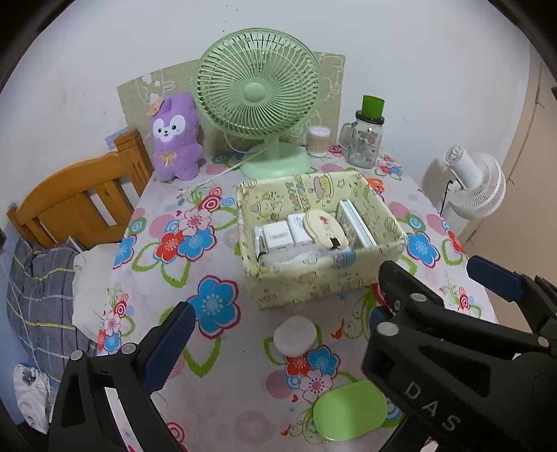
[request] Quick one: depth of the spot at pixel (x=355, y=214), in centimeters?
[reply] Roughly 31.9cm from the viewpoint.
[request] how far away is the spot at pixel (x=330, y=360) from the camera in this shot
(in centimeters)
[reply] 23.3cm from the camera.
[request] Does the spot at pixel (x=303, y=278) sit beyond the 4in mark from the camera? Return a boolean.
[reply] true
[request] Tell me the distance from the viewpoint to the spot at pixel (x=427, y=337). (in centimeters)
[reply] Roughly 5.3cm from the viewpoint.
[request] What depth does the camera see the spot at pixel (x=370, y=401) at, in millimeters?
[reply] I'd estimate 188mm.
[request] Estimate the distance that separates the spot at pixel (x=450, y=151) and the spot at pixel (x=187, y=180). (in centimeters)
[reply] Around 83.9cm, point to point.
